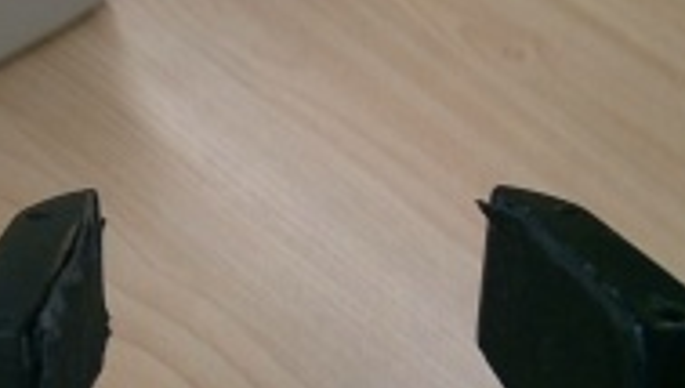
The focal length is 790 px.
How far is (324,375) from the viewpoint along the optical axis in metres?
0.255

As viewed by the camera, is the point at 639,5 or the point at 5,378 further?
the point at 639,5

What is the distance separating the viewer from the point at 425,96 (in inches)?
12.21

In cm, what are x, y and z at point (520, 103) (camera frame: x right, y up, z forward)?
(6.7, 3.5, 31.4)

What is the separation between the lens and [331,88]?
0.306 meters

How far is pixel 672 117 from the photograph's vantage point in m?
0.321

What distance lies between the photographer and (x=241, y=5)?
12.54 inches

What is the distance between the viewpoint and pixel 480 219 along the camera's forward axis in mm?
289

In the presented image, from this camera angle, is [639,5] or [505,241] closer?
[505,241]

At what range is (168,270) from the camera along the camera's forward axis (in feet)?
0.863

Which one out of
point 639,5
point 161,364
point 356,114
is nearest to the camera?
point 161,364

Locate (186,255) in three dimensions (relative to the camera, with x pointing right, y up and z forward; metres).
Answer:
(-0.054, -0.021, 0.266)

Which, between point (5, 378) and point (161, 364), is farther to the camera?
point (161, 364)

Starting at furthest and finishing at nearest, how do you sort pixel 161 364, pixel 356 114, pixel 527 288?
pixel 356 114
pixel 161 364
pixel 527 288

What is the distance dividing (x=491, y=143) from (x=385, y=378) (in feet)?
0.328

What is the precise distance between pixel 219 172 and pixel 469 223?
0.090m

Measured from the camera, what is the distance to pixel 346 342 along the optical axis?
26.1 centimetres

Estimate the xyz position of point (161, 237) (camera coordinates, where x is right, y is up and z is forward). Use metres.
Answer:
(-0.063, -0.015, 0.268)

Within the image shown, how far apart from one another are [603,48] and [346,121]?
112mm

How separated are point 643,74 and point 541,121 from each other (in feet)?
0.164

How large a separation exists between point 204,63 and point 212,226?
0.070m

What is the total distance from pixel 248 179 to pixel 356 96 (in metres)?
0.056

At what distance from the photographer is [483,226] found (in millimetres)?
288
